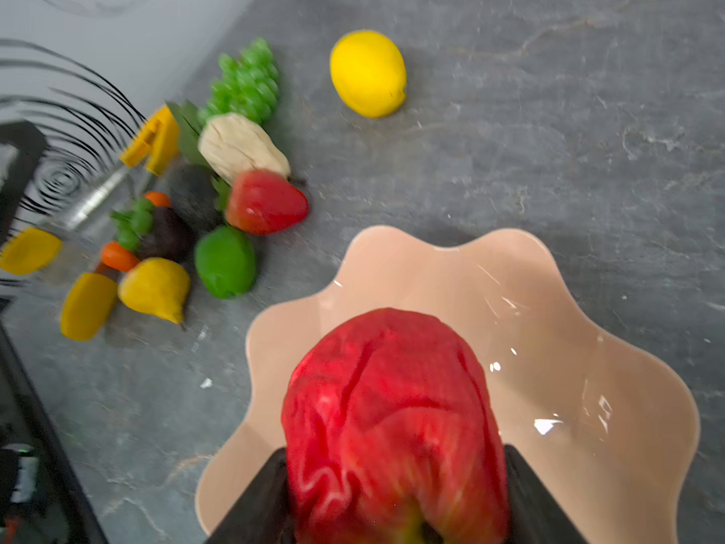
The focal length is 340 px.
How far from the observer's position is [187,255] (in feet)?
1.30

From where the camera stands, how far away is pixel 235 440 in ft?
0.72

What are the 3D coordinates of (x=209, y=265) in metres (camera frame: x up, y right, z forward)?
(0.005, -0.132, 0.313)

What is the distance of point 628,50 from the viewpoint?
0.889ft

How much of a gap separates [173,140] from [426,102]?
0.34 m

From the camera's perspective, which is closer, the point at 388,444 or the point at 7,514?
the point at 388,444

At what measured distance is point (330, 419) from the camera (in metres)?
0.07

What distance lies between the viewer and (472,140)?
0.991 ft

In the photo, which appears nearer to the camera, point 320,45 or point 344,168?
point 344,168

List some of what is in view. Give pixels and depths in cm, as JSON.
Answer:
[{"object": "strawberry", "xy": [266, 202], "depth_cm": 32.6}]

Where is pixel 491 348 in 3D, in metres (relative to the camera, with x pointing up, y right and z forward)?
(-0.047, 0.085, 0.215)

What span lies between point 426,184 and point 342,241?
9.1 centimetres

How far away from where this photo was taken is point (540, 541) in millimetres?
61

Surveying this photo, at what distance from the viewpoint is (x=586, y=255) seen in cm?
22.8

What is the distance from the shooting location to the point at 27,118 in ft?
1.64

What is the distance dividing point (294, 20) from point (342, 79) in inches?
9.70

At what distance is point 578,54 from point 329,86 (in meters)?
0.27

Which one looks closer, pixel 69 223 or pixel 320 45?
pixel 320 45
